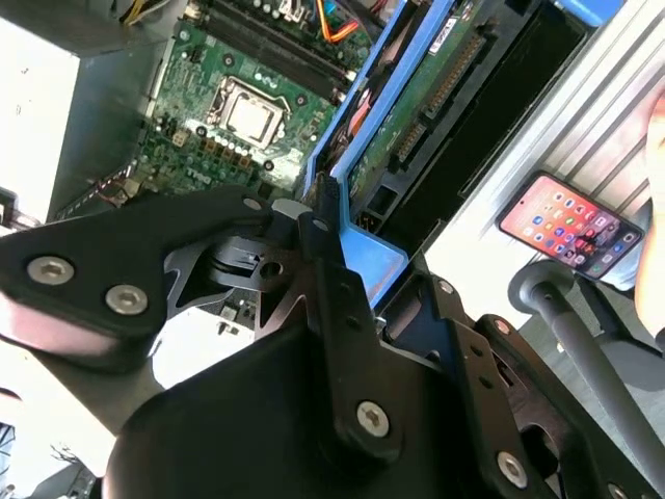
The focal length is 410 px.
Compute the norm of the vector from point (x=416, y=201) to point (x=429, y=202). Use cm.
0.4 cm.
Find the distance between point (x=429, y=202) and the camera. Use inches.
5.3 in.
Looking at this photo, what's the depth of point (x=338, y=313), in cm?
8.1 cm.
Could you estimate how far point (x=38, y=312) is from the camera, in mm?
60 mm.
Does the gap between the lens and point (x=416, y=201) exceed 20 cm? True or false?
False.
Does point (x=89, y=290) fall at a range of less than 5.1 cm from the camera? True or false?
False.
